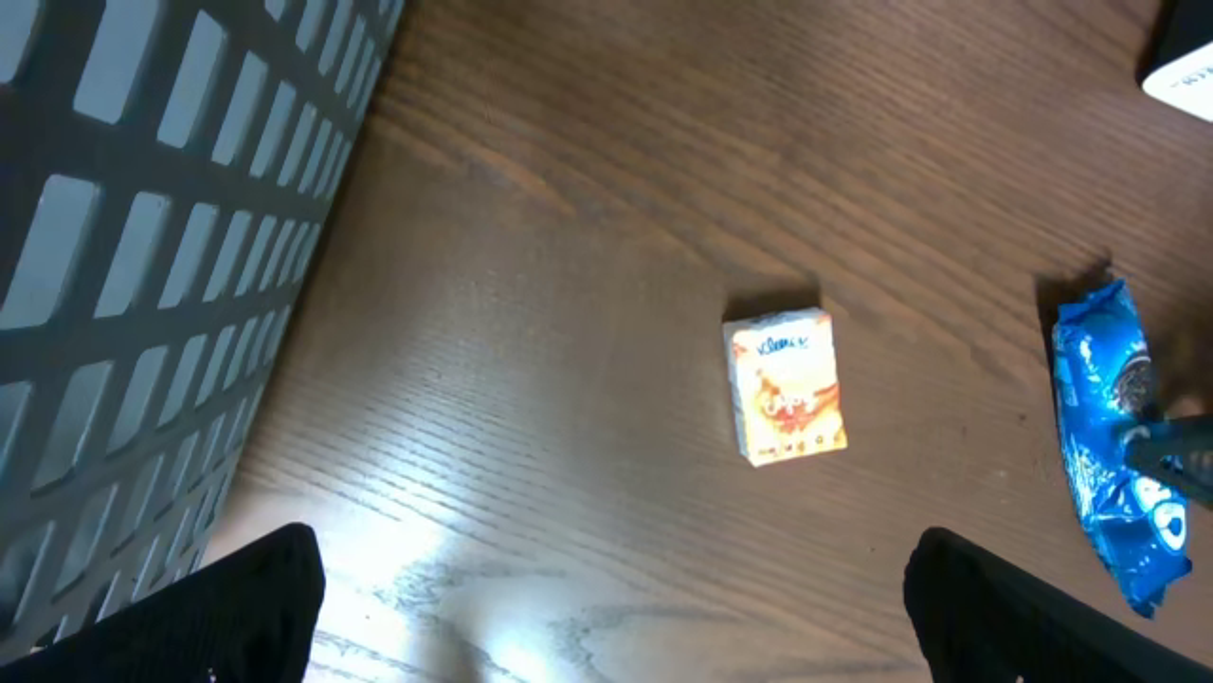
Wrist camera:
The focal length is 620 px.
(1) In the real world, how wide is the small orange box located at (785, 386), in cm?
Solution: Maybe 5.4 centimeters.
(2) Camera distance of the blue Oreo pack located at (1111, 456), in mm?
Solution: Close to 353 millimeters.
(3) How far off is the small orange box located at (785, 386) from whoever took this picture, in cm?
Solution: About 31.4 centimeters.
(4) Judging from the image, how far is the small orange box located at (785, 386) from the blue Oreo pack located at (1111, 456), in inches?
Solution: Somewhere around 8.3 inches.
